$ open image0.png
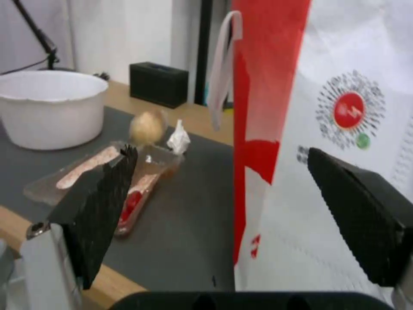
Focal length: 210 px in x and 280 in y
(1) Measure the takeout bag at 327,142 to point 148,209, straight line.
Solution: about 11.5 inches
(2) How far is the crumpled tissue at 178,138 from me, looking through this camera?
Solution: about 20.0 inches
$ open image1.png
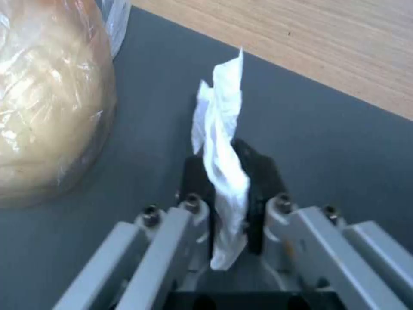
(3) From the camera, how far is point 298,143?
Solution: about 5.7 inches
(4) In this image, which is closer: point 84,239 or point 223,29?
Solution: point 84,239
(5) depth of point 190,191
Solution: about 3.5 inches
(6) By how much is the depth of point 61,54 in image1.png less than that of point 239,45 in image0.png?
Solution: 5.5 inches
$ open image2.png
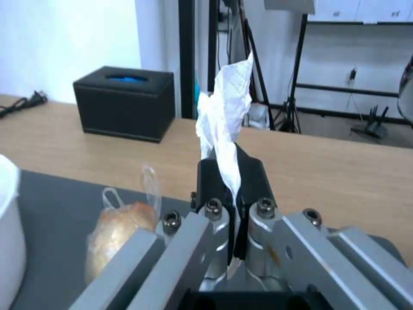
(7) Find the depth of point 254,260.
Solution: about 3.8 inches
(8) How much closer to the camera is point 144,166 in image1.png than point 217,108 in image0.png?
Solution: 6.6 inches
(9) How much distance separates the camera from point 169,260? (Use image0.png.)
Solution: about 11.8 inches
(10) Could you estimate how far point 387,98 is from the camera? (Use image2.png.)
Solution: about 97.7 inches
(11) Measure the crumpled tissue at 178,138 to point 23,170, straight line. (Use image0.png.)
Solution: about 12.2 inches
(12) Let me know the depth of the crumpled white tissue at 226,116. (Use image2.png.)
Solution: about 5.1 inches
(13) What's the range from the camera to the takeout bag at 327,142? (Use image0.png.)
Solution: about 6.8 inches
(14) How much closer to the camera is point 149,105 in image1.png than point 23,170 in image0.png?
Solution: 10.4 inches
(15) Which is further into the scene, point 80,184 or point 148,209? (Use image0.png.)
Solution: point 148,209
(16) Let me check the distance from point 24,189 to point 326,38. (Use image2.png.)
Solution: about 111.1 inches
